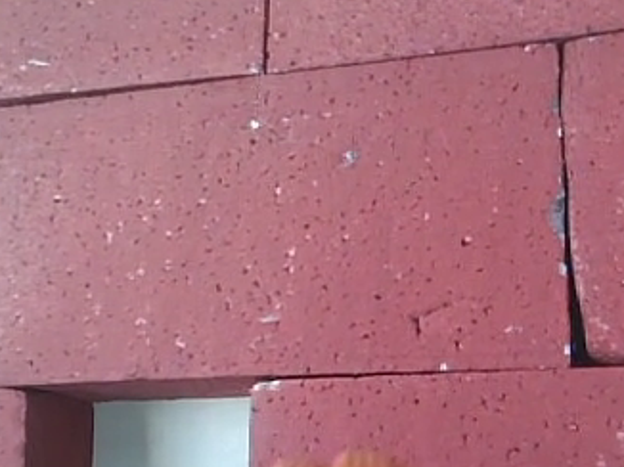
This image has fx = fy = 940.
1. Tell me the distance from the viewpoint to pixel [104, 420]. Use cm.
Depth: 40.1 cm.
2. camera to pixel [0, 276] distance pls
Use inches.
The depth is 15.0 in.
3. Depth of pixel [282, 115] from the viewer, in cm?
Estimated at 36.5 cm.
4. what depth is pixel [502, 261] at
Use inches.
It's roughly 12.6 in from the lens.
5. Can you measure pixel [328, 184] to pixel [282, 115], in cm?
I'd say 3.5 cm.
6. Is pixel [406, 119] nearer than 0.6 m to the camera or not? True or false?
true
